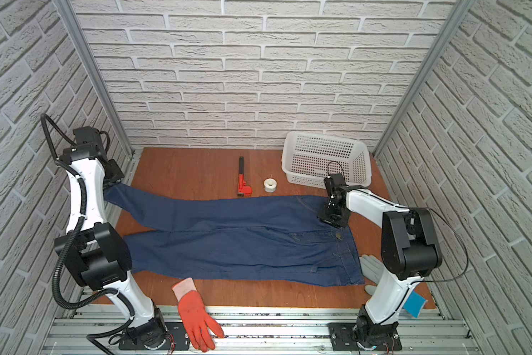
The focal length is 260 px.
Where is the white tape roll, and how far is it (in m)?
(270, 185), 1.100 m
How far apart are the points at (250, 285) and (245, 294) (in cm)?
3.2
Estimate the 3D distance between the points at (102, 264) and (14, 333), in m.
0.390
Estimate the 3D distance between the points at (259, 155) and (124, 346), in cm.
87.7
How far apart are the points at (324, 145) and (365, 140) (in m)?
0.219
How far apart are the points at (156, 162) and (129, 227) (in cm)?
35.6
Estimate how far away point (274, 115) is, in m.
1.131
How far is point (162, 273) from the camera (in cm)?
85.4
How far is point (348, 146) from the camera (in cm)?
118.1
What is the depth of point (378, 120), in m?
1.153
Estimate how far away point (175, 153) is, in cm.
123.9
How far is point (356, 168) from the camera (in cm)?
115.6
